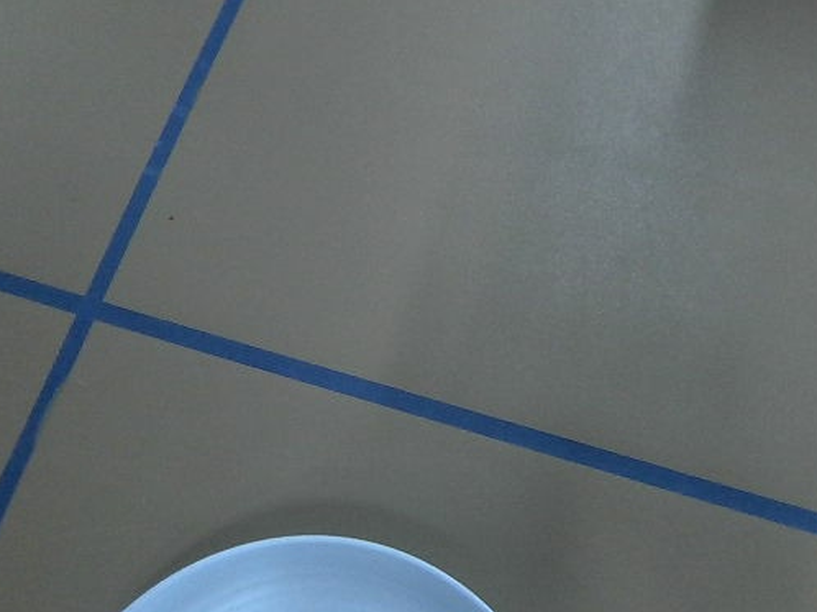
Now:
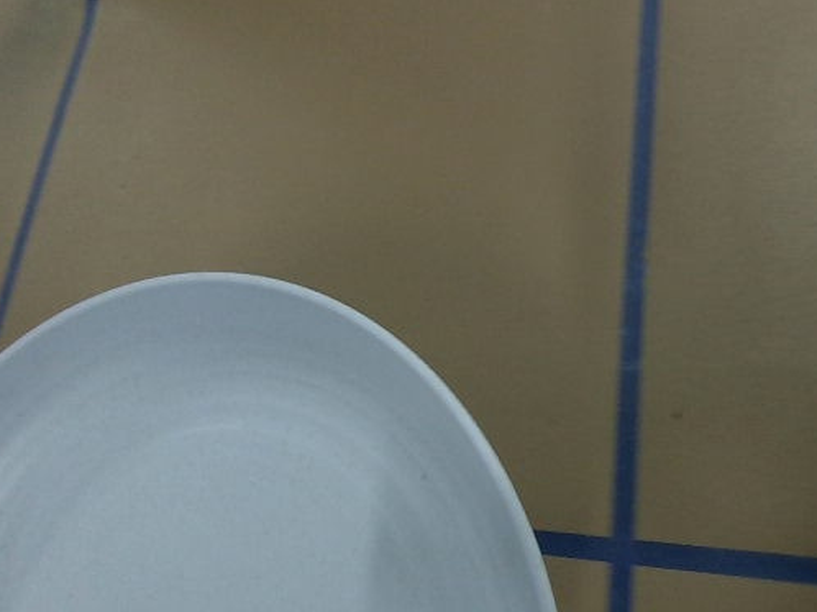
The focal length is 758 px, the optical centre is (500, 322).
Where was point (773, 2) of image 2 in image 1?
out of view
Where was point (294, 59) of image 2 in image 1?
out of view
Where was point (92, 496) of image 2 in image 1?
out of view
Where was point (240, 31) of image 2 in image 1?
out of view
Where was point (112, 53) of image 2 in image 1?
out of view
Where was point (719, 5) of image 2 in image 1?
out of view
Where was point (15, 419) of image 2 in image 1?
out of view
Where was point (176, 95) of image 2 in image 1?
out of view
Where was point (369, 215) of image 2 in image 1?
out of view
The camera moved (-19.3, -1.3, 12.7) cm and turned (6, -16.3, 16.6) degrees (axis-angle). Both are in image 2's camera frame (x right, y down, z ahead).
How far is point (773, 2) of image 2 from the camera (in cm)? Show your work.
Same point in image 1: out of view, so can't triangulate
Estimated depth ≈ 36.7 cm
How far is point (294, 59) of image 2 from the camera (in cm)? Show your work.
Same point in image 1: out of view, so can't triangulate
Estimated depth ≈ 47.4 cm
